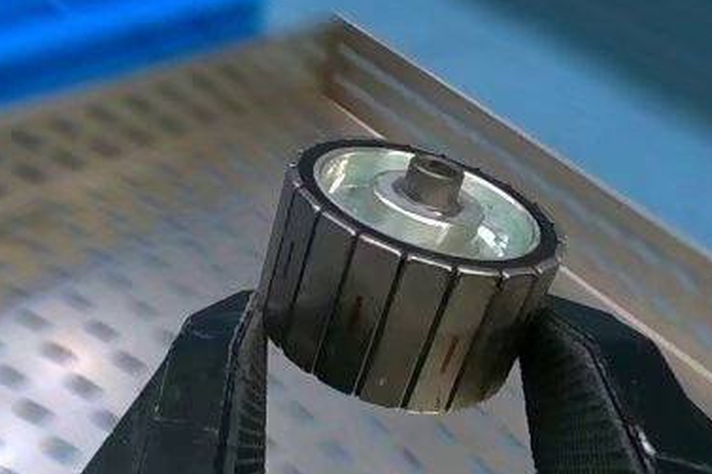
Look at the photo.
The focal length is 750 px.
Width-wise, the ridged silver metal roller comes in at 3.2 centimetres.
